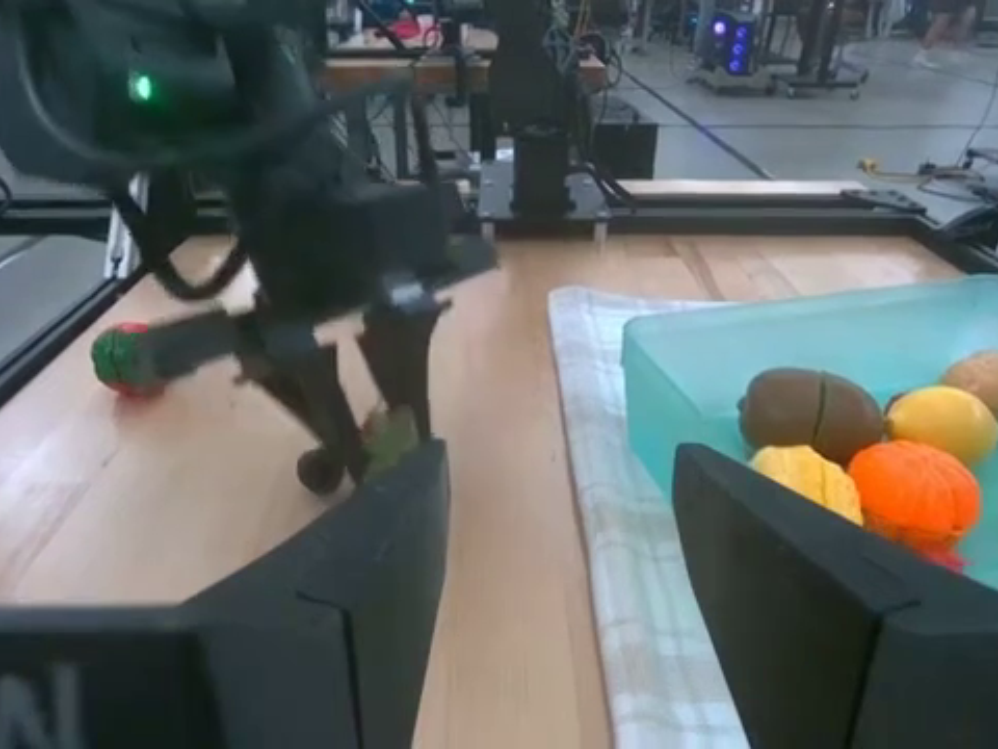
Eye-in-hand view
To push the lemon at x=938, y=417 off the farther of the photo's left and right edges, which side of it do I poke, left or right? Return JSON.
Answer: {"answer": "right"}
Suppose the picture is shown in a mirror. Does the lemon then appear on the right? Return JSON.
Answer: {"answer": "no"}
